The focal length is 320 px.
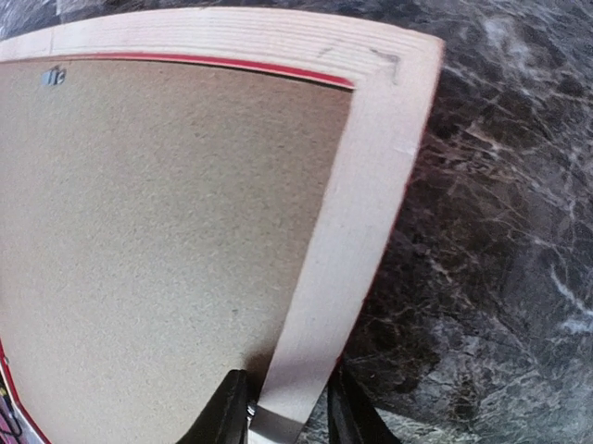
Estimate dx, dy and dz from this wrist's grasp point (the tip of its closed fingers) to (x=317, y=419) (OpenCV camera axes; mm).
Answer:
(10, 21, 8)

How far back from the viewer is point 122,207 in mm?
106

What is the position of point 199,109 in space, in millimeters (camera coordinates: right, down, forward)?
(-27, -34, 89)

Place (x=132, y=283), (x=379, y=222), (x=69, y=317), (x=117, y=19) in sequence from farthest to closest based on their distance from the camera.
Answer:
(x=69, y=317) > (x=132, y=283) > (x=117, y=19) > (x=379, y=222)

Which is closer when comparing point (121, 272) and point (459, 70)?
point (459, 70)

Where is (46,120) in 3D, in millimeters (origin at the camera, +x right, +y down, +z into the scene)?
(-122, -51, 122)

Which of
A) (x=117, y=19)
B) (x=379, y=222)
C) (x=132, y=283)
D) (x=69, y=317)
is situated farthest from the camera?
(x=69, y=317)

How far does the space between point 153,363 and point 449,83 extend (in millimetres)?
141

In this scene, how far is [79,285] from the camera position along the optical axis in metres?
0.126

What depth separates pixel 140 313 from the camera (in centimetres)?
11.0

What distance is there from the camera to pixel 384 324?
0.087 meters

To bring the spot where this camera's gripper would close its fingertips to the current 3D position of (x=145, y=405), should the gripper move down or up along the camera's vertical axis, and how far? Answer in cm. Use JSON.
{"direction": "down", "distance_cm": 3.4}

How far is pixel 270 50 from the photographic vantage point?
6.7 centimetres

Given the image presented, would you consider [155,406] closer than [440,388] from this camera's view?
No

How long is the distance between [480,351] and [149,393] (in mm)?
132

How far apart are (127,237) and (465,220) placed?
0.111 meters

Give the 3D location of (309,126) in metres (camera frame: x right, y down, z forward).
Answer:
(0.006, -0.024, 0.078)

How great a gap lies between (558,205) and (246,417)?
112 mm

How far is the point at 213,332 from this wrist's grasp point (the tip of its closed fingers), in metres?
0.030

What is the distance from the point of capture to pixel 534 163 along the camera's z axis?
0.064m

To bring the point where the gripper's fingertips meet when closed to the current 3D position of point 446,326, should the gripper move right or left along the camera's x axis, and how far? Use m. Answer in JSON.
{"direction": "right", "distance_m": 0.045}

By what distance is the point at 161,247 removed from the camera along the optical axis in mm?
101

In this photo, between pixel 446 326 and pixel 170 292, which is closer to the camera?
pixel 446 326

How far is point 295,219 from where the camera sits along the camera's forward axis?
0.273ft

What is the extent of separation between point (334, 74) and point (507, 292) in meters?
0.072

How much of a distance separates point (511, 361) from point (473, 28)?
9.6cm

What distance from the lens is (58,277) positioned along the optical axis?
0.134 metres
